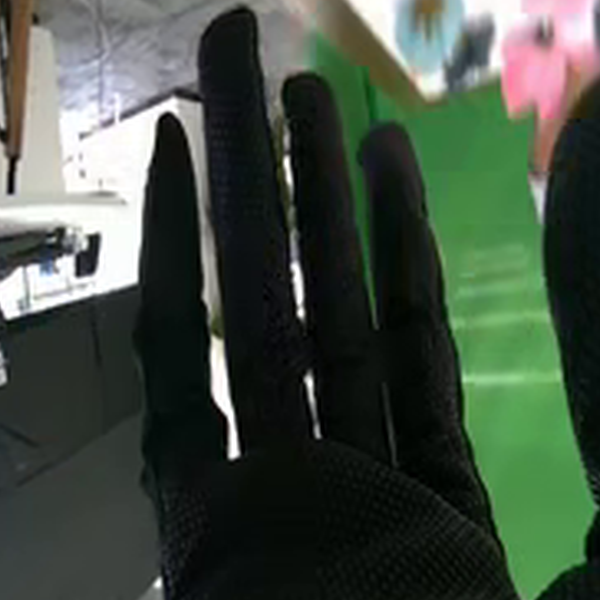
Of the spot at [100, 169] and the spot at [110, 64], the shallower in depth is the spot at [110, 64].
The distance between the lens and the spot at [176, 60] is 2.01 m.
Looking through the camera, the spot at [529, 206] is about 1.18 m away.
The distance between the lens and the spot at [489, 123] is 1.18 m.
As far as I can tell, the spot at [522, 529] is 1.31 m from the camera.
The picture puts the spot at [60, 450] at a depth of 0.66 m.
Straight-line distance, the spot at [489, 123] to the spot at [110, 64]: 1.82 m.
